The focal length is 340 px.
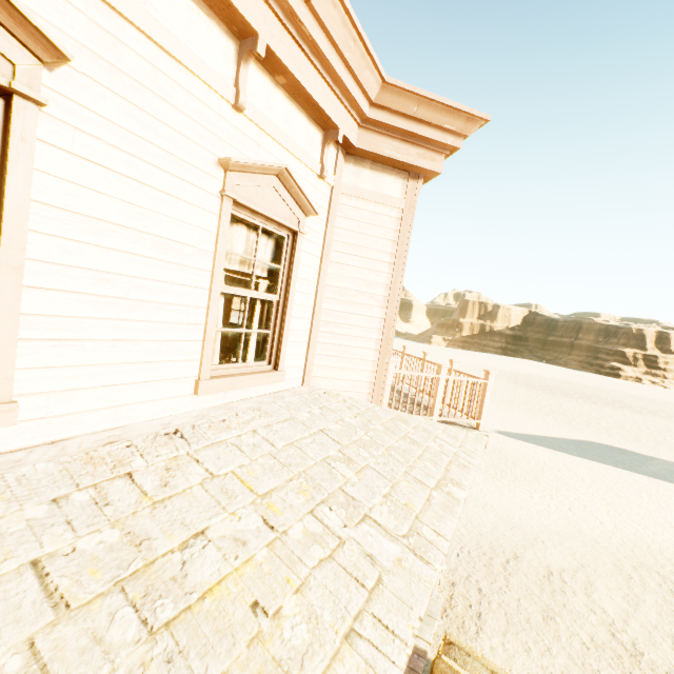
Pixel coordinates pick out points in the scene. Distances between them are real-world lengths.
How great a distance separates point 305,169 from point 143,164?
199 cm

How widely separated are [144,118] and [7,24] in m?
0.73

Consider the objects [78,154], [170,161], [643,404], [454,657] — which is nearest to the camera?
[78,154]

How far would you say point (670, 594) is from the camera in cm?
753

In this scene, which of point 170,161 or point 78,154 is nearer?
point 78,154

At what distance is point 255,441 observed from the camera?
3.02 m

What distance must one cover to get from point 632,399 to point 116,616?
189 feet

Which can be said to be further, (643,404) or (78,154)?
(643,404)

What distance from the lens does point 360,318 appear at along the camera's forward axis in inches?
193

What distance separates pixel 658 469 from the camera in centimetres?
1638

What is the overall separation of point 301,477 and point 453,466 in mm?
2205

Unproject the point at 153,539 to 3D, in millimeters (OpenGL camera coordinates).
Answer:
(-998, -1101, -1831)

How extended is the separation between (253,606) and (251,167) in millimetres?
3274

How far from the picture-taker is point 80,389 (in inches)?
89.7

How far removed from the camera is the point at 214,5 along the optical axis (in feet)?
8.46

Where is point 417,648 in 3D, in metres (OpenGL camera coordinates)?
(1.17, -4.52, -4.89)

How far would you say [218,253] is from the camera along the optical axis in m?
3.04

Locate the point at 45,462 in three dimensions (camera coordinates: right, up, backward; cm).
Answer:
(-175, -76, -203)

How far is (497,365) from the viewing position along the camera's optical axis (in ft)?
208

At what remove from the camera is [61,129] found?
6.44 ft

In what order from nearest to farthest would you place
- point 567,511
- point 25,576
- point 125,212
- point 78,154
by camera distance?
point 25,576
point 78,154
point 125,212
point 567,511

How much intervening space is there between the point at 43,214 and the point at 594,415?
3555cm

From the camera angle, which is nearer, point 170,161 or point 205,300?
point 170,161
